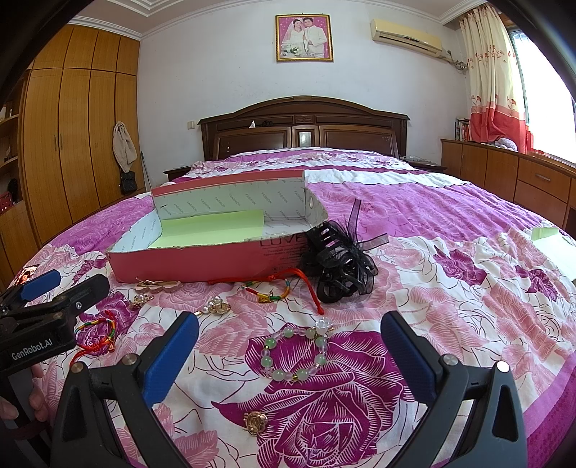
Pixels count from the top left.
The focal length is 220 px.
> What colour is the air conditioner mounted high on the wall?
The air conditioner is cream or pale beige.
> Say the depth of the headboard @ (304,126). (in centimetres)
180.6
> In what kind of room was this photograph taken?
A bedroom.
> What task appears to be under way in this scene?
Small accessories appear to be being sorted or tidied, possibly into the open box.
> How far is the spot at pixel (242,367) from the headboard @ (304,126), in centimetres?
208.3
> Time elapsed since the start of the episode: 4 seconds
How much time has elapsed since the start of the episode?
4 seconds.
